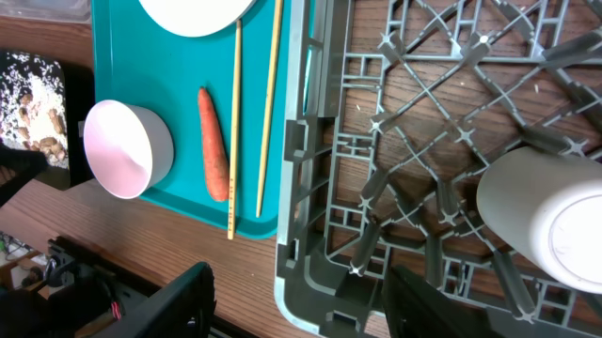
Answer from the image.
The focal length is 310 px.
Judging by the picture, is the gripper right of the bowl @ column 128, row 144 or left of it? Return JSON.
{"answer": "right"}
Imagine sliding the teal tray @ column 155, row 65 to where the carrot @ column 213, row 153 is: how far left/right, up/down and forward/back does it go, by the camera's axes? I need it in centimeters. Positive means right and up and forward. Return JSON.
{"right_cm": 8.2, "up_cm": -11.0, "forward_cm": -3.4}
For moving the teal tray @ column 155, row 65 to the bowl @ column 128, row 144, state the direction in the image: up or down. Return JSON.
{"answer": "down"}
moving the gripper 10 cm forward: do the fingertips end up past the bowl @ column 128, row 144? Return JSON.
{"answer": false}
